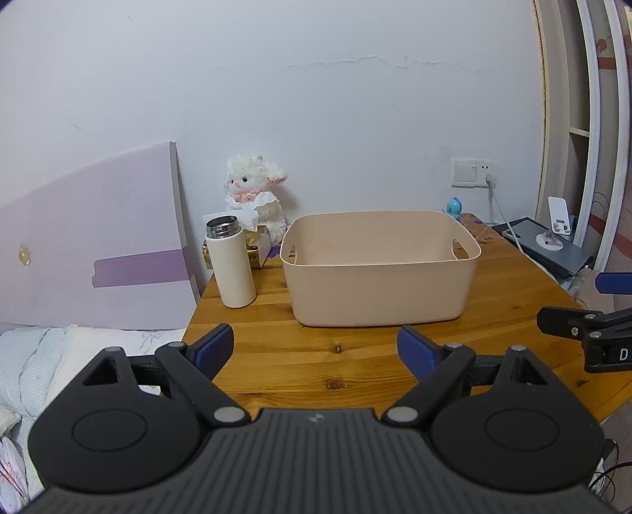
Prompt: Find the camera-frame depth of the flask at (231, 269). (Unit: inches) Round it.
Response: That's 19 inches.

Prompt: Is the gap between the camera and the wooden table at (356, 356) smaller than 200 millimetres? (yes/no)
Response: No

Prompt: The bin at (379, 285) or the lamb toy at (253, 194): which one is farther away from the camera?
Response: It's the lamb toy.

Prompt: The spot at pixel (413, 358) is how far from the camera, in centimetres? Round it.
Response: Around 12 centimetres.

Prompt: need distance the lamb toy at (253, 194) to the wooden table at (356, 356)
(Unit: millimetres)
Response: I'd say 468 millimetres.

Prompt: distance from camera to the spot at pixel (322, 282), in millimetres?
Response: Around 395 millimetres.

